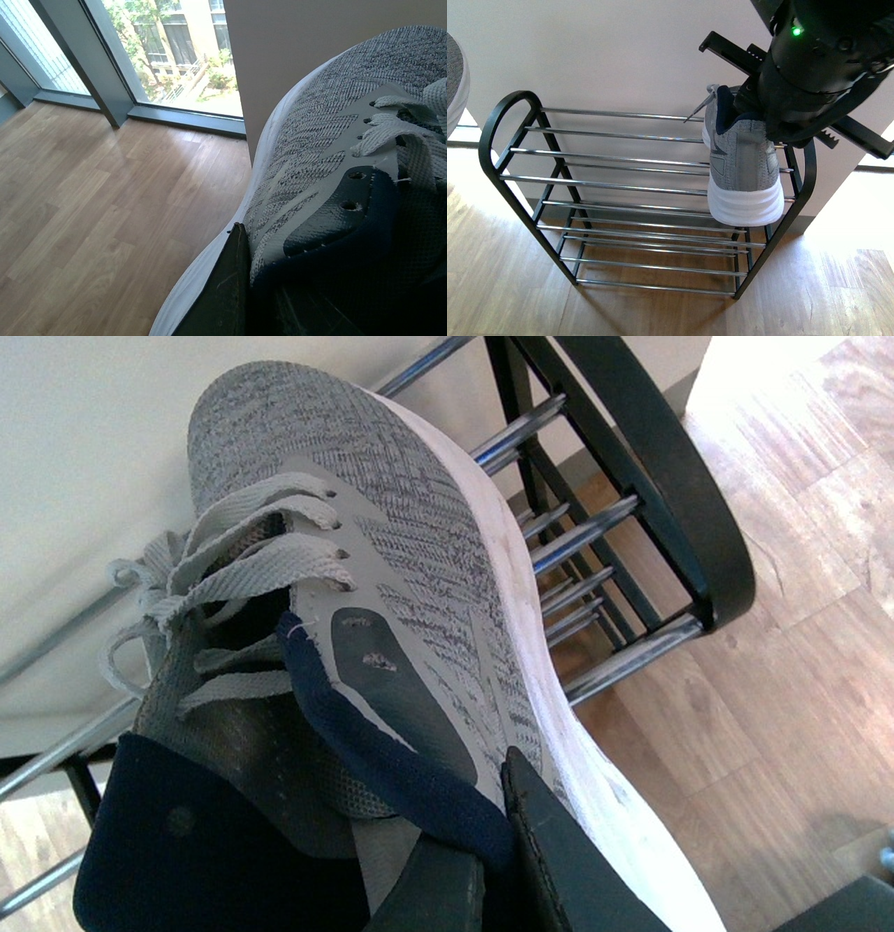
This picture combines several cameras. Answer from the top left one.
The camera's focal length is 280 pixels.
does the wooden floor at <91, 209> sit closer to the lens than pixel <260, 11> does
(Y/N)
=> N.
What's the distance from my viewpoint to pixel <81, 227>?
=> Looks like 109.5 centimeters.
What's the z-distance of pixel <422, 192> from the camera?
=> Close to 8.2 centimeters.
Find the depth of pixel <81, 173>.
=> The depth is 131.5 centimeters.
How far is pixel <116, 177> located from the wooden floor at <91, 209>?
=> I'd say 17.5 centimeters.
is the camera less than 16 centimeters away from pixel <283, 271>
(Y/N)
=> Y.
